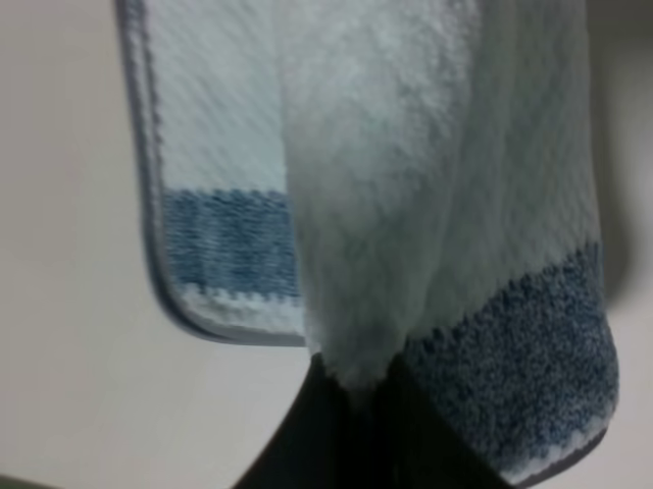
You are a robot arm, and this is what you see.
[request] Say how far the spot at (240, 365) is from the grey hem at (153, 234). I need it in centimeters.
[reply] Somewhere around 7.3 centimetres.
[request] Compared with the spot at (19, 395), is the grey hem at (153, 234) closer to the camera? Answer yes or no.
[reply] Yes.
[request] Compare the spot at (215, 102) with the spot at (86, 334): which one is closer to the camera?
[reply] That's the spot at (215, 102).
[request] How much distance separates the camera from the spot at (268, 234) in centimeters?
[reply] Depth: 25.2 centimetres.
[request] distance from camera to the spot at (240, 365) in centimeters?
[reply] 29.1 centimetres from the camera.
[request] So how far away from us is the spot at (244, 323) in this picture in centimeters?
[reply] 26.9 centimetres or so.
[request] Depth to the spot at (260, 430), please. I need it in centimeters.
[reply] Close to 29.7 centimetres.
